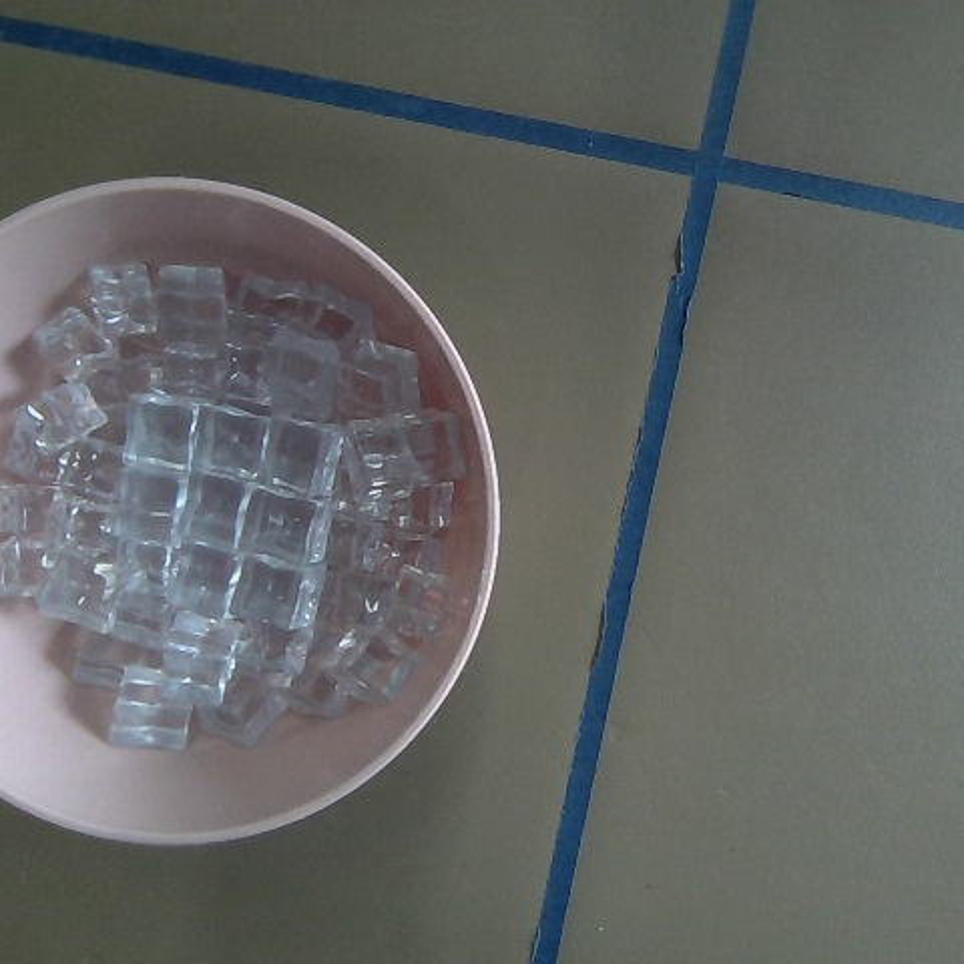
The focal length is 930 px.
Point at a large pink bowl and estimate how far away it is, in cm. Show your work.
Location: (19, 728)
Edge pixels: (216, 183), (216, 838)
Size in pixels = 838 - 183 = 655 px
True size: about 20.0 cm
Depth = focal length * true size / size in pixels = 930 * 20.0 / 655 = 28.4 cm
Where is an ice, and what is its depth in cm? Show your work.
Location: (71, 342)
Edge pixels: (45, 364), (97, 327)
Size in pixels = sqrt((97 - 45)^2 + (364 - 327)^2) = 64 px
True size: about 2.3 cm
Depth = focal length * true size / size in pixels = 930 * 2.3 / 64 = 33.4 cm
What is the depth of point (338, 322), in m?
0.328
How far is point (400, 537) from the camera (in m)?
0.327
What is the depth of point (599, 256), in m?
0.370
